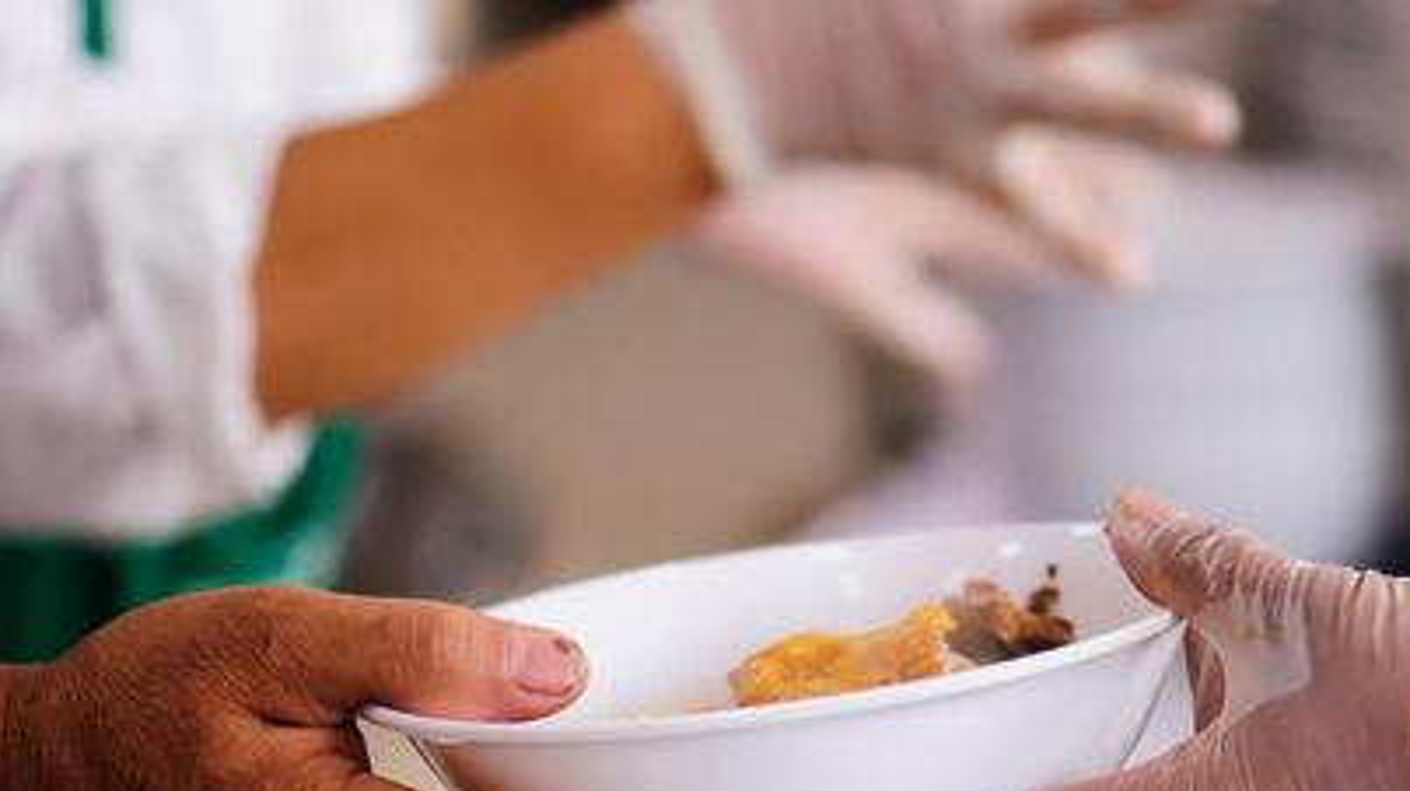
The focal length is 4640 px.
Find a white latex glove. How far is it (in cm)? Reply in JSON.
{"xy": [1271, 775], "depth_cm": 96.0}
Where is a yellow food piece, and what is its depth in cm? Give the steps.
Pixel: (844, 659)
Edge pixels: (729, 687), (953, 631)
Apparent size = √((953 - 729)² + (687 - 631)²) = 231 px
Real size ≈ 4.9 cm
Distance = focal length · real size / apparent size = 4640 · 4.9 / 231 = 98.4 cm
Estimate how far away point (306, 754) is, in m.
0.984
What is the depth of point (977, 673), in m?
0.953
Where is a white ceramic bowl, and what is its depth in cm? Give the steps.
Pixel: (809, 750)
Edge pixels: (376, 764), (1173, 666)
Apparent size = √((1173 - 376)² + (764 - 666)²) = 803 px
Real size ≈ 16.7 cm
Distance = focal length · real size / apparent size = 4640 · 16.7 / 803 = 96.5 cm
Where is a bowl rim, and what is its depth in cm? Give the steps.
Pixel: (788, 712)
Edge pixels: (362, 719), (1180, 621)
Apparent size = √((1180 - 362)² + (719 - 621)²) = 824 px
Real size ≈ 17.0 cm
Distance = focal length · real size / apparent size = 4640 · 17.0 / 824 = 95.7 cm
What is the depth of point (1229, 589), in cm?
96.3
